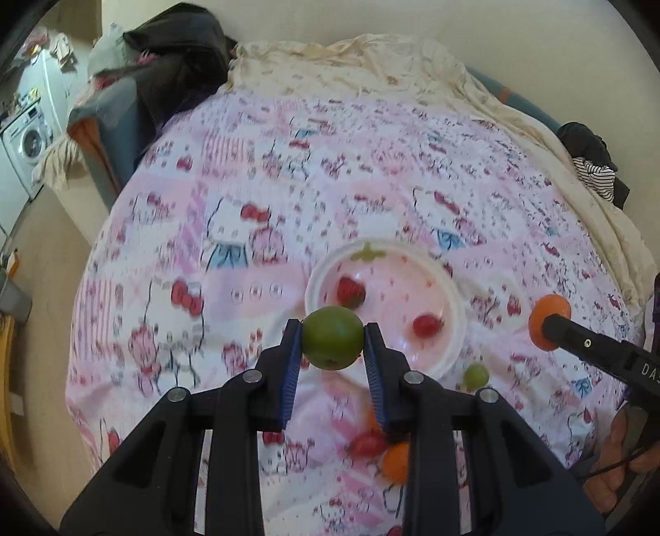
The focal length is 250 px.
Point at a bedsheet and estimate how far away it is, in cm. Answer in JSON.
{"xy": [256, 231], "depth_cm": 31.6}
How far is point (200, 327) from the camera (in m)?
0.24
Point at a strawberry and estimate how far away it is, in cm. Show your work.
Position in the image: (351, 291)
Edge pixels: (336, 288), (364, 298)
Size in pixels = sqrt((364 - 336)**2 + (298 - 288)**2) = 30 px
Real size ~ 3.5 cm
Distance from the camera = focal length * real size / size in pixels = 250 * 3.5 / 30 = 29.2 cm
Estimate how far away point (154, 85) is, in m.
0.37
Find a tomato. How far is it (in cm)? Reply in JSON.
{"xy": [427, 325], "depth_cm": 27.8}
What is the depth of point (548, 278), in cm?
33.8
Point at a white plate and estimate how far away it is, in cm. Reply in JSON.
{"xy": [454, 330], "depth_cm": 28.0}
